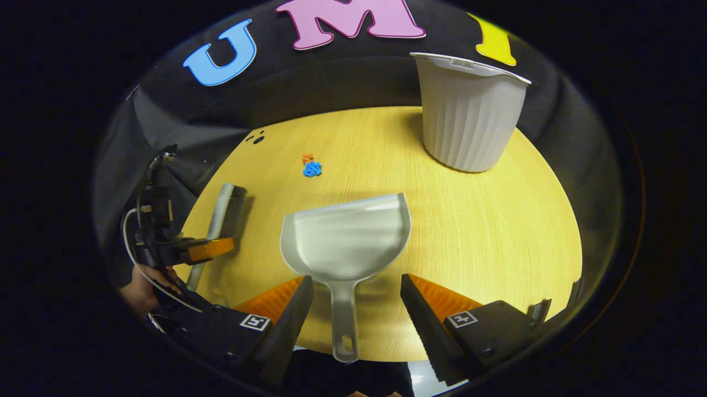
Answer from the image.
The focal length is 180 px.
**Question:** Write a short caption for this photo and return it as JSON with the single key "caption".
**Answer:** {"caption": "A fisheye view of a wooden table with a dustpan, a bin and small blue and orange pieces, below colourful letters on a dark backdrop"}

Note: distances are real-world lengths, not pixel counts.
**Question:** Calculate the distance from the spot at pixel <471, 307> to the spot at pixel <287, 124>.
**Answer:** Around 0.741 meters, point to point.

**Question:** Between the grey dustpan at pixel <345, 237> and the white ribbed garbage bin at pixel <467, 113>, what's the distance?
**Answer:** I get 0.283 meters.

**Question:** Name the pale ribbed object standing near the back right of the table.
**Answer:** It is a waste bin.

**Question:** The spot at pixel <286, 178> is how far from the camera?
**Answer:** Looks like 0.386 meters.

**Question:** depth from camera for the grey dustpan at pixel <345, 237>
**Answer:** 0.266 meters or so.

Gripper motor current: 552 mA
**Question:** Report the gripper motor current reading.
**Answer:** The gripper motor current is 552 mA.

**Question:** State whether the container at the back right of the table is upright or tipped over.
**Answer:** It is standing upright.

